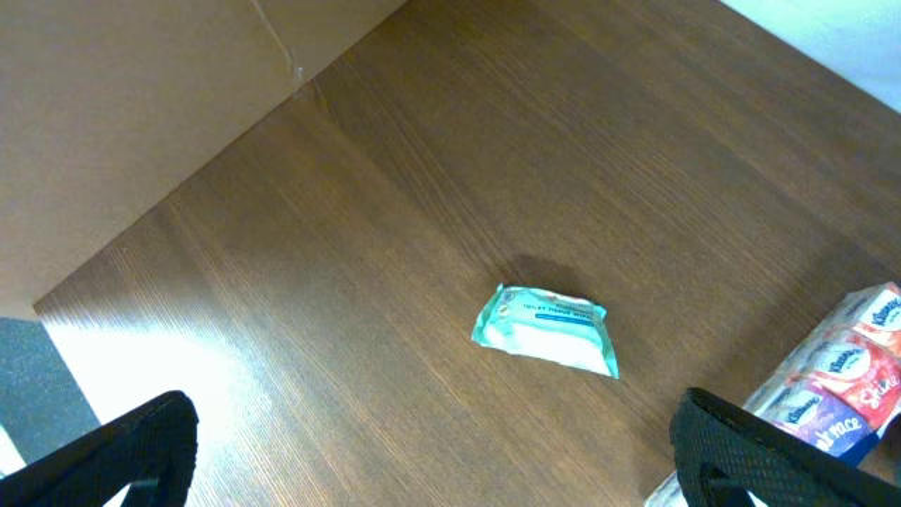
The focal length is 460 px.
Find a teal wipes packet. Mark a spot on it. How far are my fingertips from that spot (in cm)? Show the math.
Where the fingertips would meet: pixel (447, 416), depth: about 9.5 cm
Teal wipes packet: pixel (542, 324), depth: about 39.0 cm
Ahead = object depth - fingertip depth = 39.0 - 9.5 = 29.5 cm
Right of the fingertips: about 7.8 cm
Down from the fingertips: about 2.6 cm
Straight-line distance = sqrt(ahead^2 + right^2 + down^2) = sqrt(29.5^2 + 7.8^2 + 2.6^2) = 30.6 cm
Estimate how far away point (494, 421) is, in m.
0.417
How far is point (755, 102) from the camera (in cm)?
48.2
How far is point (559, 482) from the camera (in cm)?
39.7
